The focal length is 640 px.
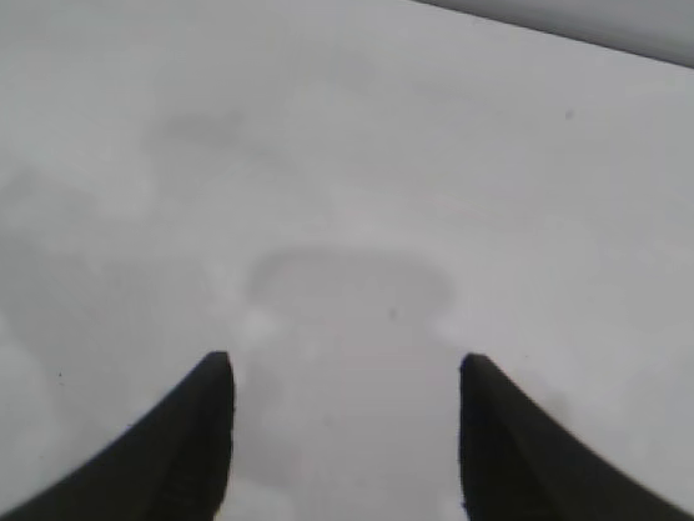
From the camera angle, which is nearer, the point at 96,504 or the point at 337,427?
the point at 96,504

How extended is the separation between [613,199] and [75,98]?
0.27m

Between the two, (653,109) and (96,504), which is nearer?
(96,504)

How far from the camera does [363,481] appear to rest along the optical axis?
11.09 inches

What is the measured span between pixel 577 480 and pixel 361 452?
212mm

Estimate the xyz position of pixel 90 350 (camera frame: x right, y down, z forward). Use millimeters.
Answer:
(-116, 40, 294)

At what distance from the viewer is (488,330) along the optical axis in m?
0.29

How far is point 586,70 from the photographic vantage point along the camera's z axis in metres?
0.32

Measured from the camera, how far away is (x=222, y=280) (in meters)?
0.30

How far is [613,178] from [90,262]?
25.0cm

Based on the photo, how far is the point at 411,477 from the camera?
0.28m

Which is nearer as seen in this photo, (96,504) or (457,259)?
(96,504)

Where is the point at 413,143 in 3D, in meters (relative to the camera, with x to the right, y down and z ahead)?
(0.032, -0.057, 0.309)

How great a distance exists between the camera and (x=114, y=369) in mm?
292

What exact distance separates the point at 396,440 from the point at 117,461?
214mm

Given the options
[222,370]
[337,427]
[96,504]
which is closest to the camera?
[96,504]

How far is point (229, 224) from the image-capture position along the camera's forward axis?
30.4cm

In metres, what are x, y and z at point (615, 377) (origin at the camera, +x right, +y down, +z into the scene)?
(0.120, 0.052, 0.289)

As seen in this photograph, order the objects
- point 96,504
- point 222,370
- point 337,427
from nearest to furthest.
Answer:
point 96,504, point 222,370, point 337,427

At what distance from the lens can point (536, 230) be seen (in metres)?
0.30

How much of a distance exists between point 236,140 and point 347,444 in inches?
5.95

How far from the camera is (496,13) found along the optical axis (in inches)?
14.08

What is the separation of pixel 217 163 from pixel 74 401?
0.411 ft
